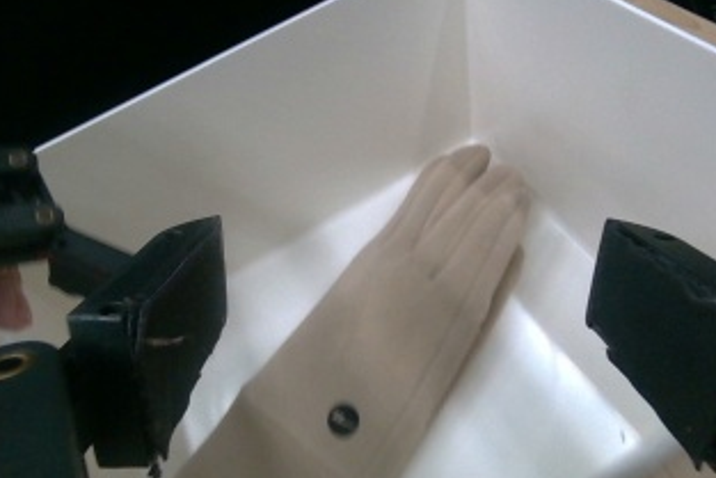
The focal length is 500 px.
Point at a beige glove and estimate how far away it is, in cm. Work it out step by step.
Pixel: (401, 305)
Opposite edges: (311, 311), (437, 410)
Span in the image = sqrt((437 - 311)^2 + (410 - 311)^2) = 160 px
Actual span: about 8.0 cm
Distance = focal length * actual span / span in the image = 500 * 8.0 / 160 = 25.0 cm
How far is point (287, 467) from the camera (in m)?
0.231
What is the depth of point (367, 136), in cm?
29.8
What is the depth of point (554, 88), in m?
0.234
